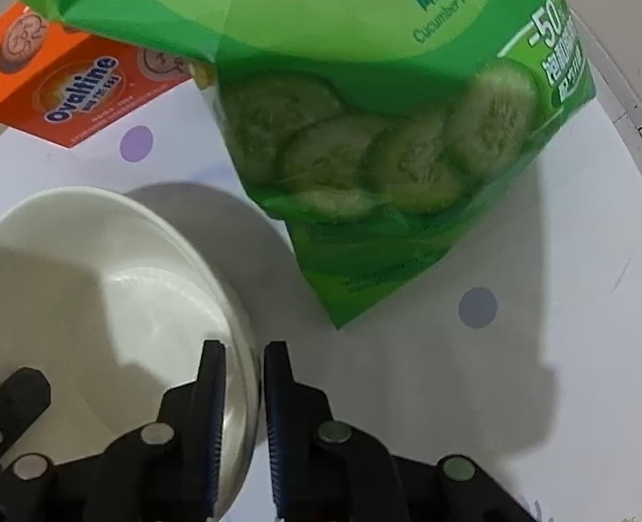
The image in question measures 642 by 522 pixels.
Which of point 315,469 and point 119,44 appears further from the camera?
point 119,44

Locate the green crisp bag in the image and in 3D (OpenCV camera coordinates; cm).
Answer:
(327,32), at (0.3, -4.1, 6.7)

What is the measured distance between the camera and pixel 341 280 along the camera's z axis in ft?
0.402

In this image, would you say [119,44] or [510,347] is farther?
[510,347]

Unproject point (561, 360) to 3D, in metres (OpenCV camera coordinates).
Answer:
(0.096, 0.038, 0.138)

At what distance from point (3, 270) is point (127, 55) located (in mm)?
89

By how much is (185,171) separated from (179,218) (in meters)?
0.019

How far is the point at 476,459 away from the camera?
0.459 feet

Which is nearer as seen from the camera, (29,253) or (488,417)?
(29,253)

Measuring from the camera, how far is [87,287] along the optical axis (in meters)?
0.144

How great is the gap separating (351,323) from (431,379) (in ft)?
0.122

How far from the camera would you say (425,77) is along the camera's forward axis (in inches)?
2.98

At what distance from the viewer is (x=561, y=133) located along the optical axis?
0.140 metres

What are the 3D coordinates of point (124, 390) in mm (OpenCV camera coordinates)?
(-78, 54, 147)

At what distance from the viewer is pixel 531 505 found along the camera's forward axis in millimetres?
136

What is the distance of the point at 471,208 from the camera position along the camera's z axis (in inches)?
4.14

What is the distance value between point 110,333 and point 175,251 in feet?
0.167

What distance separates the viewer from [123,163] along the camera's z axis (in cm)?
15.7
